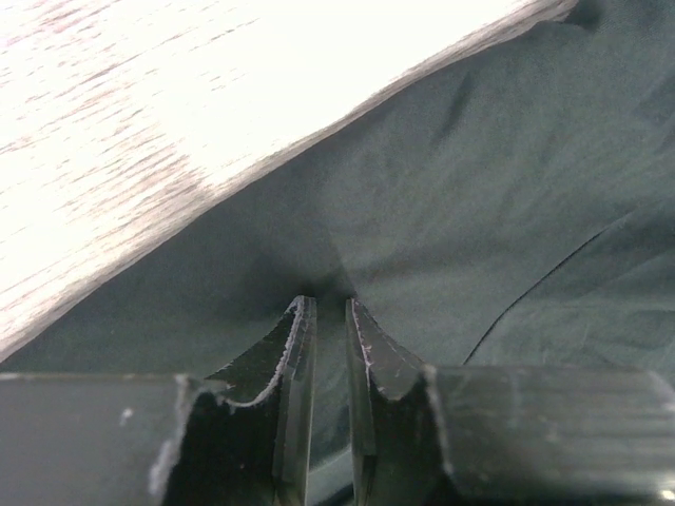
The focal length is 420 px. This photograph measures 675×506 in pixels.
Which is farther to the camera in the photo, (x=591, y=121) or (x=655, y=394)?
(x=591, y=121)

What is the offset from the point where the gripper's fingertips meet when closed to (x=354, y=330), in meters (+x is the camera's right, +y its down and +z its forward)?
(0.008, 0.001, -0.042)

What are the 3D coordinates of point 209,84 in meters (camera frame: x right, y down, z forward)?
(-0.037, -0.048, 0.117)

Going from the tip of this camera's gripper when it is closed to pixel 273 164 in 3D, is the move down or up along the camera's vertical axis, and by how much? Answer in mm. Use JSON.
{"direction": "up", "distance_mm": 47}

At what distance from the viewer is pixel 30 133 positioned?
0.356ft

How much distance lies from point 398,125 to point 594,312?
14.1cm

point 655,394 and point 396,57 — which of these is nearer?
point 655,394

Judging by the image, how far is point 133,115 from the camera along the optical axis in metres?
0.11

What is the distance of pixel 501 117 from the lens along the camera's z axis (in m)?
0.14

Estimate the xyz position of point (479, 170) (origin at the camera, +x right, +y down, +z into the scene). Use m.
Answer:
(0.051, -0.031, 0.149)

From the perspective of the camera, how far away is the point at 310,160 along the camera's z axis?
0.13 meters

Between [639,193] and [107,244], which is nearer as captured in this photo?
[107,244]

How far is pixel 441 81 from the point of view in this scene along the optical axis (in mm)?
133

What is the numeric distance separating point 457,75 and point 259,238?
3.28 inches

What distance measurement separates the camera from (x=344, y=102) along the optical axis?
0.13 metres

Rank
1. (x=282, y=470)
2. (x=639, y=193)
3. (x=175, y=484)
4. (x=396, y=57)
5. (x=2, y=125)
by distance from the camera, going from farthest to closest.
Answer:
(x=639, y=193) → (x=396, y=57) → (x=2, y=125) → (x=282, y=470) → (x=175, y=484)

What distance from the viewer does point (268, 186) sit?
0.13 metres

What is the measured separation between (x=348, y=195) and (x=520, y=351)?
121mm

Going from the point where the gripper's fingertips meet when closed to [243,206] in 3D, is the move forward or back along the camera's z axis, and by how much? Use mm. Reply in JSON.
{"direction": "back", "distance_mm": 19}

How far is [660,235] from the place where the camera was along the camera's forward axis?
0.613 feet

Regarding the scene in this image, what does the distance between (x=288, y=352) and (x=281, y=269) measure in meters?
0.06

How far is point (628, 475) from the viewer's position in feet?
0.10

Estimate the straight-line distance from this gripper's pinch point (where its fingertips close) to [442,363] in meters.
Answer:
0.07

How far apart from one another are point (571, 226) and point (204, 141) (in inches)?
5.82

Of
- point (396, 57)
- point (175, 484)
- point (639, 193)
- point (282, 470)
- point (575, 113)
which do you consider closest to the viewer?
point (175, 484)

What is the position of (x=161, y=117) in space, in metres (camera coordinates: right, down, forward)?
(-0.050, -0.039, 0.116)

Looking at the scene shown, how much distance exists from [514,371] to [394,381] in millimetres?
41
